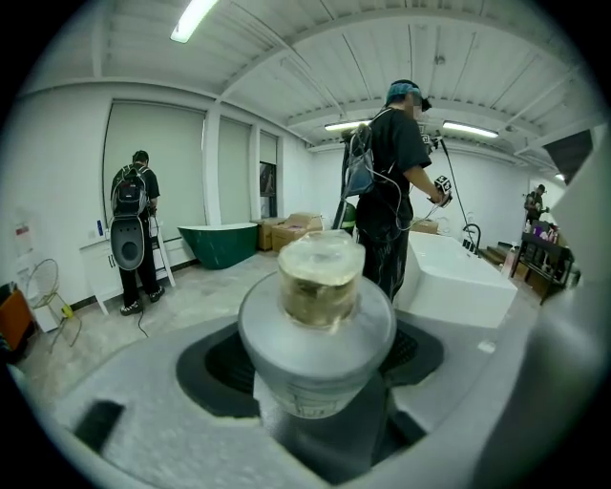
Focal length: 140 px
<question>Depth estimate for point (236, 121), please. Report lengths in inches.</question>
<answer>85.6 in</answer>
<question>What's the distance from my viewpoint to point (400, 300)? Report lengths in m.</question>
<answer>1.099 m</answer>
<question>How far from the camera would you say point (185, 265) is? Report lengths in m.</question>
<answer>1.762 m</answer>
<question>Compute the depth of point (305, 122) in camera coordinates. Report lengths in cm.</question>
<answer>263.5 cm</answer>
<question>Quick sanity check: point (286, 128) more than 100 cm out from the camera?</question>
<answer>Yes</answer>
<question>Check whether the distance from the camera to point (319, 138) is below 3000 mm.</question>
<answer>No</answer>
